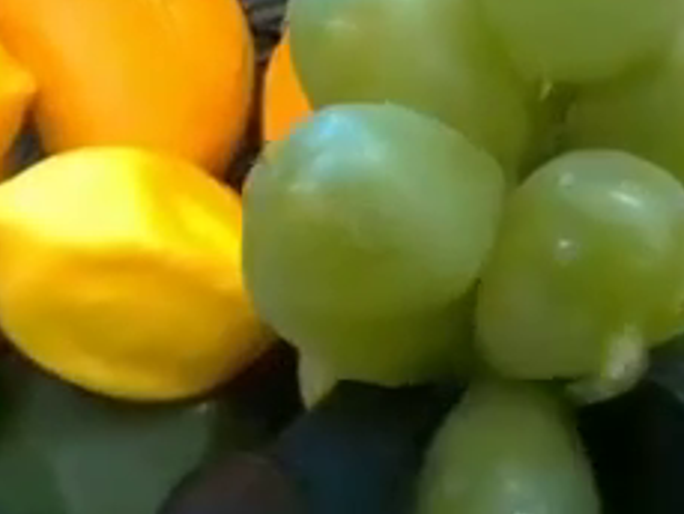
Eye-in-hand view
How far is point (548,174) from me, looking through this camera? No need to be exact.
That's 0.09 m.

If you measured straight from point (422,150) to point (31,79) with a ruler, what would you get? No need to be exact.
approx 0.17 m

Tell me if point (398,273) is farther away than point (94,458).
no

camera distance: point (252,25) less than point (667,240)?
no

